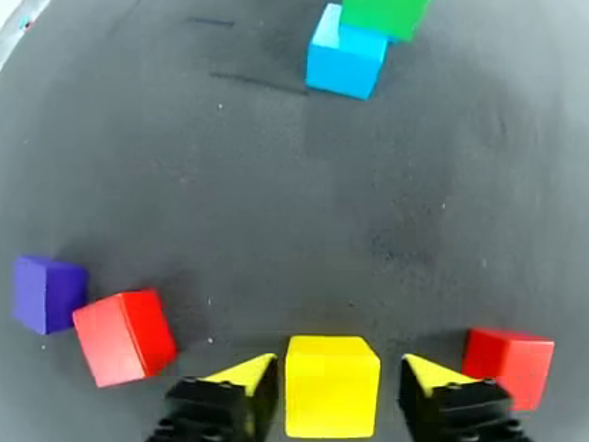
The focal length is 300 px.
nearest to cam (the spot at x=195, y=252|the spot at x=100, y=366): The spot at x=100, y=366.
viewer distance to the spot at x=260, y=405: 8.5 centimetres.
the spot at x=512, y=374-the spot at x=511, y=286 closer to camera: The spot at x=512, y=374.
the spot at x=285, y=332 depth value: 11.7 centimetres.
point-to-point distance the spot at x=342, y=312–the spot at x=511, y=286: 8.5 centimetres.
